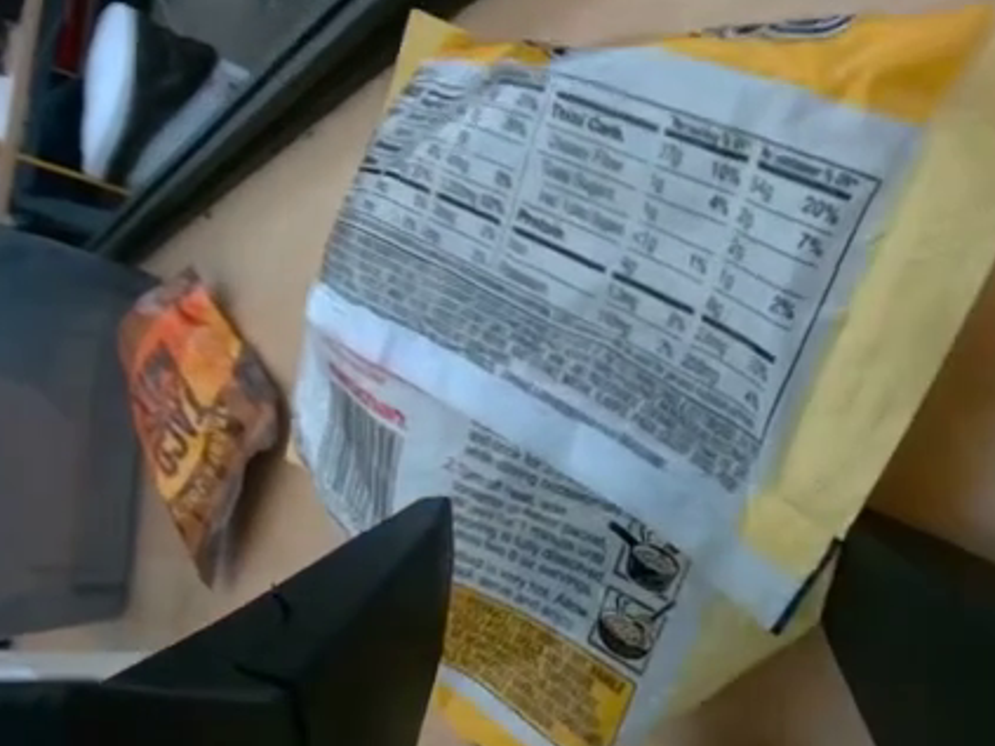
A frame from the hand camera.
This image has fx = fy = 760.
Question: Give the two-axis move, ignoring depth, that centers the gripper on the food packet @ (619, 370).
1) left by 0.2 centimeters / up by 2.3 centimeters
2) left by 0.2 centimeters / down by 2.3 centimeters
Answer: 1

